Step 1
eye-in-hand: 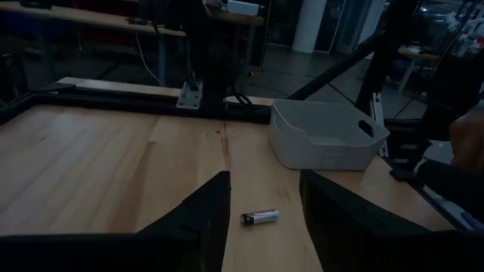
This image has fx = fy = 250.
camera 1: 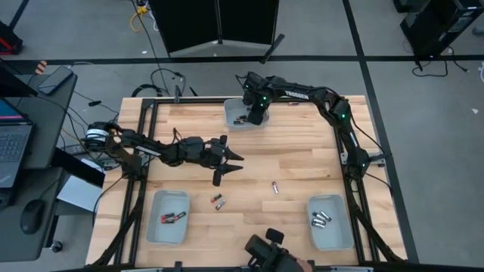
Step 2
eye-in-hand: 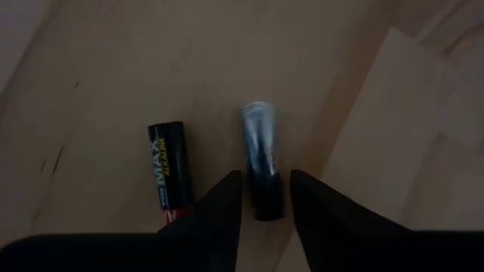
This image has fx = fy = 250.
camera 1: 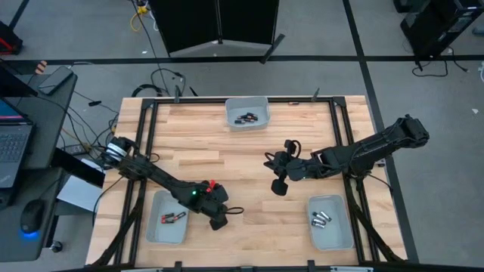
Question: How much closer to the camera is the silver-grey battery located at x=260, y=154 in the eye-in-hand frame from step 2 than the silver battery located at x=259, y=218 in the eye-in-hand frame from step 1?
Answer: 204 millimetres.

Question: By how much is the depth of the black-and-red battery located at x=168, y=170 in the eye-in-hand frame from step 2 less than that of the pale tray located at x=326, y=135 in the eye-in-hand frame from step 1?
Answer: 452 millimetres.

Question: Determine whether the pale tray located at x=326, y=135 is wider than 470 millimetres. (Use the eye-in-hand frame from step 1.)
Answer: No.

